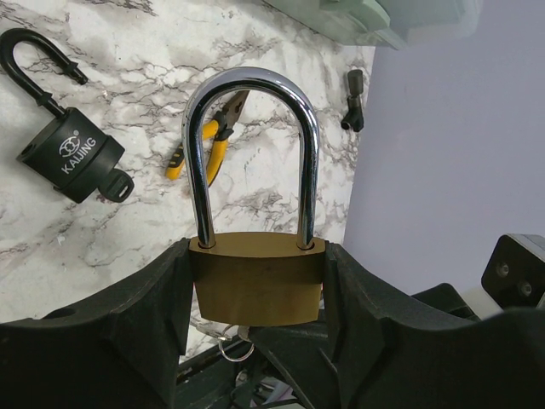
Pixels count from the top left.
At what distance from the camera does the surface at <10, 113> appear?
22.5 centimeters

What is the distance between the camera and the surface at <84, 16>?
25.1 centimeters

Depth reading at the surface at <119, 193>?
28.2 centimeters

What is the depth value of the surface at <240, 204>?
45.1 centimeters

